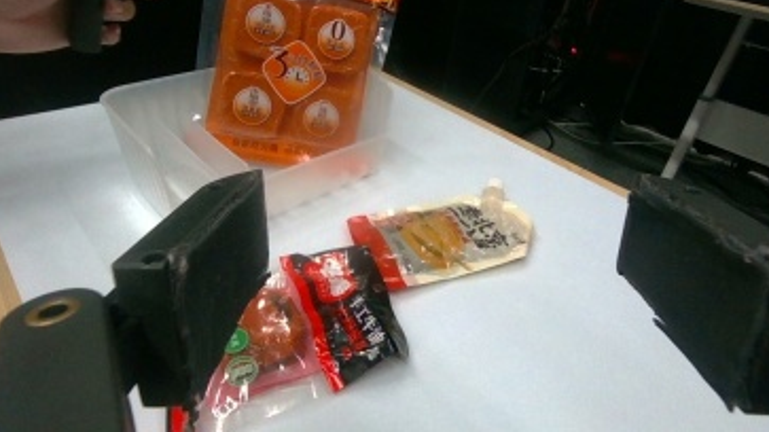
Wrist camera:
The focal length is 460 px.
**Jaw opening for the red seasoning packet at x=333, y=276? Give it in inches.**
2.2 in

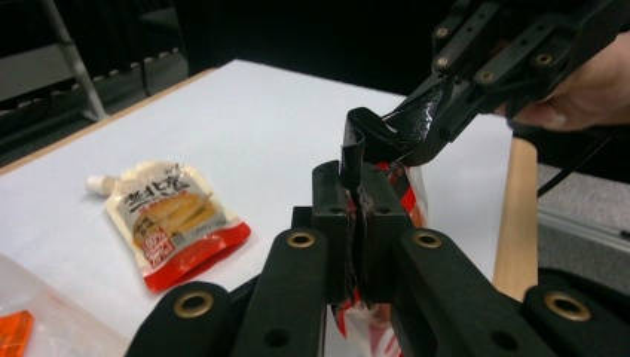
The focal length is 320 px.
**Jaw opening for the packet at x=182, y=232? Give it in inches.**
3.5 in

